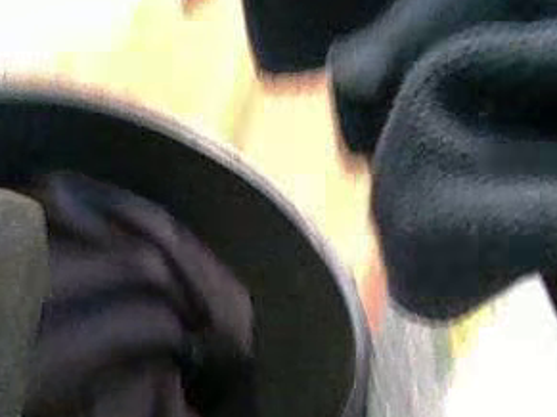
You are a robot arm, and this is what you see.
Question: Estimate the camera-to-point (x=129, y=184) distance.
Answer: 50.5 cm

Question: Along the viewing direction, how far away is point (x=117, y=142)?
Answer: 48.6 cm

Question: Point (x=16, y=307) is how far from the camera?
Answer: 8.2 cm

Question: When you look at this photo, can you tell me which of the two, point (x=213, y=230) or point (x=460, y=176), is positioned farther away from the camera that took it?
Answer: point (x=213, y=230)

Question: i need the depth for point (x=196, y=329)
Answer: 48.7 cm

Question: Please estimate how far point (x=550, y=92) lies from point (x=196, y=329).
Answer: 42.9 cm

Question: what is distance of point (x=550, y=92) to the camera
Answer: 7.5 cm

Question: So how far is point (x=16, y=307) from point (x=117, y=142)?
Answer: 41.4 cm

